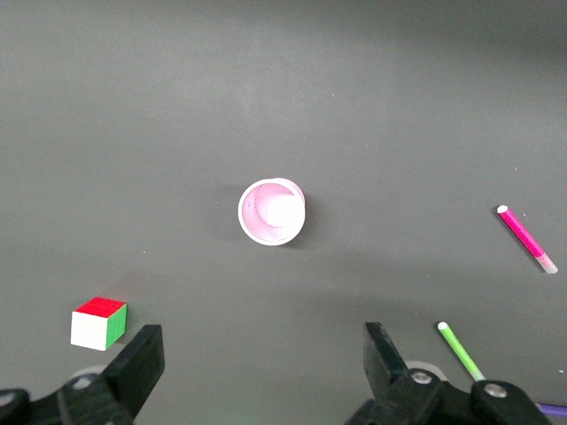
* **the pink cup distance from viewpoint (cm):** 54.2
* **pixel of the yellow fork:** No yellow fork in view
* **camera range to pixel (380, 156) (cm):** 52.7
